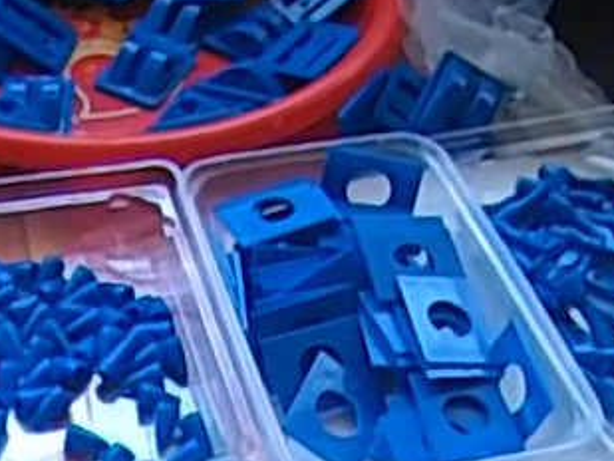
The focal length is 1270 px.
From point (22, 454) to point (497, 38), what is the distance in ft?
1.003

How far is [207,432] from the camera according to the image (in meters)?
0.453

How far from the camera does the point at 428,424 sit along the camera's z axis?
45.7cm

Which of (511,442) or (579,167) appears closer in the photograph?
(511,442)

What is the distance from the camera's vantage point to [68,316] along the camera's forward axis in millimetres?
486

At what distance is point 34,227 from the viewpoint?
53.4cm

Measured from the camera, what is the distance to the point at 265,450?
17.43 inches

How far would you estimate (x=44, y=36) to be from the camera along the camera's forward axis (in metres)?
0.612

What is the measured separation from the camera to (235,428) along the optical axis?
0.451 metres

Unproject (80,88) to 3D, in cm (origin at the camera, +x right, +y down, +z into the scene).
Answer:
(-10.8, -6.8, 59.9)

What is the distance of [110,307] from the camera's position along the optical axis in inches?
19.37

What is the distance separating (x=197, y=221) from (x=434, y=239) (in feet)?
0.319

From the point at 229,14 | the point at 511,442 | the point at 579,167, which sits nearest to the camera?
the point at 511,442

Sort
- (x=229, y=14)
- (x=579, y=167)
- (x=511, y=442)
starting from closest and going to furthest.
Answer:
1. (x=511, y=442)
2. (x=579, y=167)
3. (x=229, y=14)

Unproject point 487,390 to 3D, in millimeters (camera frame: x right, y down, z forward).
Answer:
(66, 58, 470)

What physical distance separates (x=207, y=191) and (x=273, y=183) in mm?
29

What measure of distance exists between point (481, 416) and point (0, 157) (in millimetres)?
229

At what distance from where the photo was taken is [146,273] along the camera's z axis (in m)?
0.509

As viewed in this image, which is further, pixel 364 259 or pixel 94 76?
pixel 94 76

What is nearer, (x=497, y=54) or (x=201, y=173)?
(x=201, y=173)

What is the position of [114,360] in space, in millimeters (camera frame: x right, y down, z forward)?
(-72, 49, 472)

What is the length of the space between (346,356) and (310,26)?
214mm

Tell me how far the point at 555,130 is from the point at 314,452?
8.75 inches
